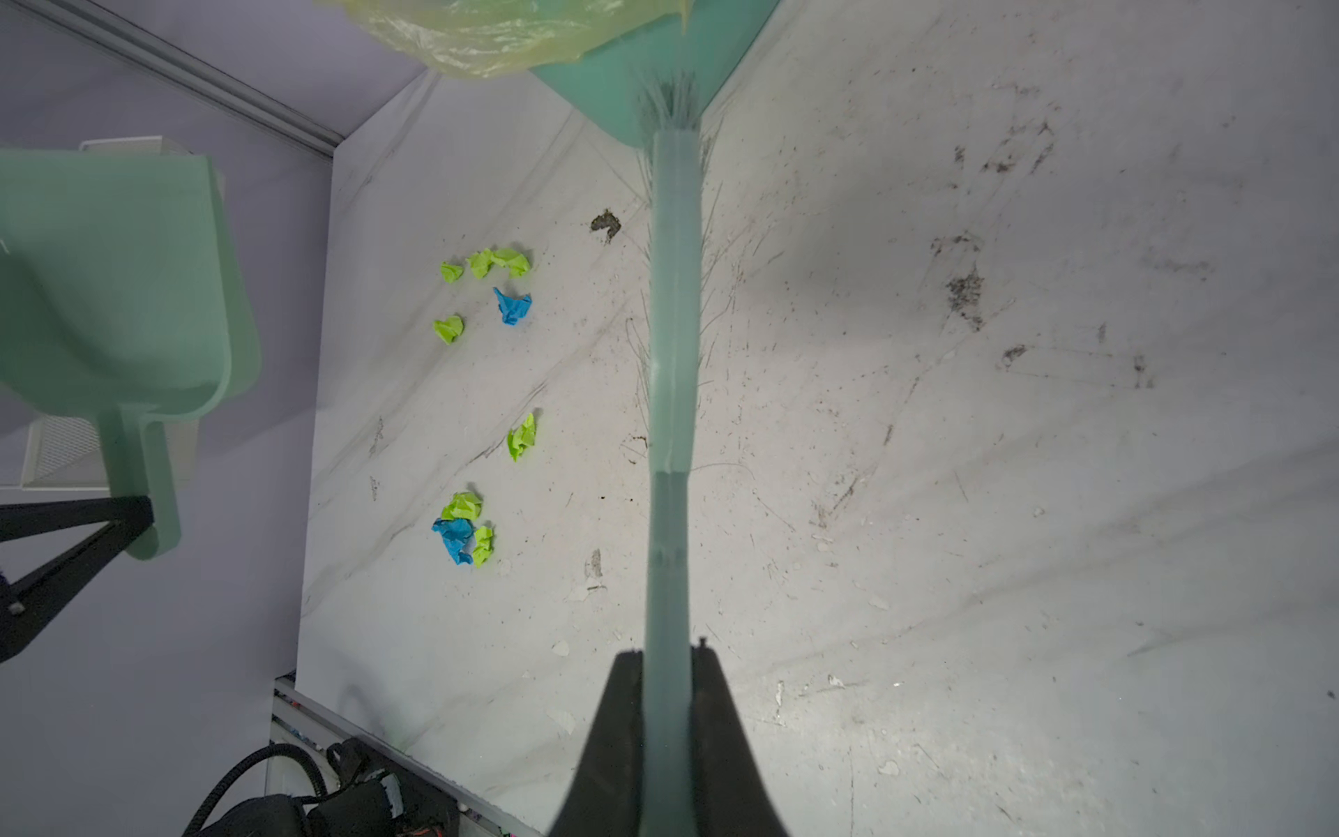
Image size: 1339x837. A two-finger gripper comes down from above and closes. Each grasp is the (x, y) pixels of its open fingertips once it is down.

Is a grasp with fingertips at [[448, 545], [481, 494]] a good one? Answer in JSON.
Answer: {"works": true}

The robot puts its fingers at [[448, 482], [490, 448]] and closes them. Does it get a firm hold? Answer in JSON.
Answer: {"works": false, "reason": "misses"}

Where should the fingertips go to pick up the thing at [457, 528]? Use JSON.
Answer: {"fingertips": [[442, 555], [488, 485]]}

